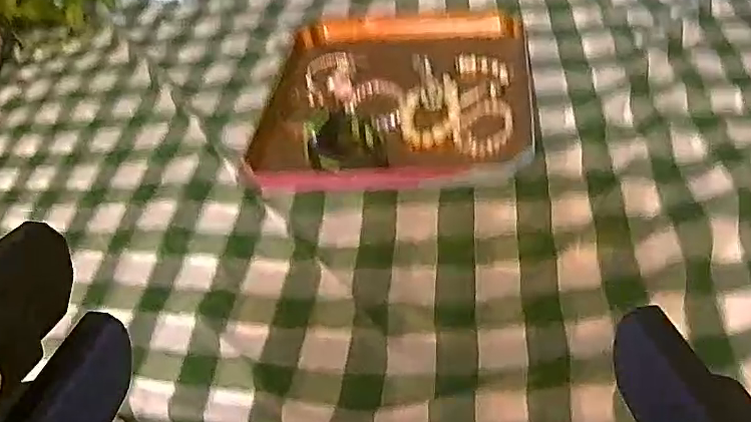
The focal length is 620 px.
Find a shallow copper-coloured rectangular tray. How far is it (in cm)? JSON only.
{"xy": [384, 48], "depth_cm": 66.7}
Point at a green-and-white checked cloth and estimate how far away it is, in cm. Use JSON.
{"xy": [740, 165], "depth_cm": 42.4}
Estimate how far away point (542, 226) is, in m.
0.439
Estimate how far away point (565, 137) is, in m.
0.508
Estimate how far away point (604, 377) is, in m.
0.332
